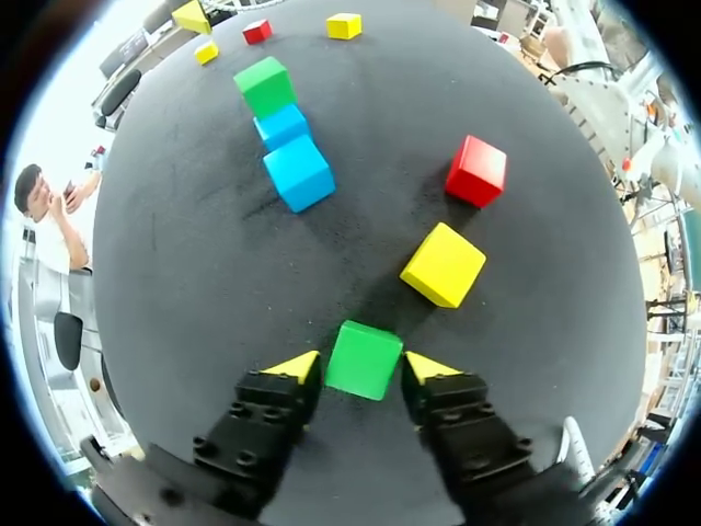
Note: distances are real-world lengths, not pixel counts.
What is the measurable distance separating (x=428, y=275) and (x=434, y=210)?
56 mm

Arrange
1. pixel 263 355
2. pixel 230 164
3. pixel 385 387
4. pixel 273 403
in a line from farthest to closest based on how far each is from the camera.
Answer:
1. pixel 230 164
2. pixel 263 355
3. pixel 385 387
4. pixel 273 403

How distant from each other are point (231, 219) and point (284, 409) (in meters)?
0.13

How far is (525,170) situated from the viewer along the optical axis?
14.4cm

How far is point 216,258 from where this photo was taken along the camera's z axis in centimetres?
14.1

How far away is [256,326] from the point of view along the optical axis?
13.4cm

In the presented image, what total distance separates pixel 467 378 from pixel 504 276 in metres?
0.09

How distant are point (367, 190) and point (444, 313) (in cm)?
9.2

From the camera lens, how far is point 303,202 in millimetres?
134

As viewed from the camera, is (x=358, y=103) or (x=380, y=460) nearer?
(x=380, y=460)

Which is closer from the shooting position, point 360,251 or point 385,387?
point 385,387

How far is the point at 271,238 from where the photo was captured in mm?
142

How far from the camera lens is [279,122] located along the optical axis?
0.395ft

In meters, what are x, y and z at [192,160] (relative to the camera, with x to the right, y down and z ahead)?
(-0.158, -0.101, 0.155)

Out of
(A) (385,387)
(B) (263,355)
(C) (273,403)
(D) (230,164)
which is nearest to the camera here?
(C) (273,403)

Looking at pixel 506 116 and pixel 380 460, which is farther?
pixel 506 116

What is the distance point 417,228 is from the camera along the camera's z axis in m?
0.14

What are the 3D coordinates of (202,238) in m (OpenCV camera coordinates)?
(-0.120, -0.023, 0.143)

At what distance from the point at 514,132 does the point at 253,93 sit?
0.699 feet

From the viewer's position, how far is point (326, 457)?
11.9cm

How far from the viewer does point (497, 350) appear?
0.13 m

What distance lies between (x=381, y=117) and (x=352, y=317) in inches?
5.88

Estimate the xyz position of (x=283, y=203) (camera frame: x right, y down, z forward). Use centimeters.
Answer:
(-5.2, -4.4, 14.5)
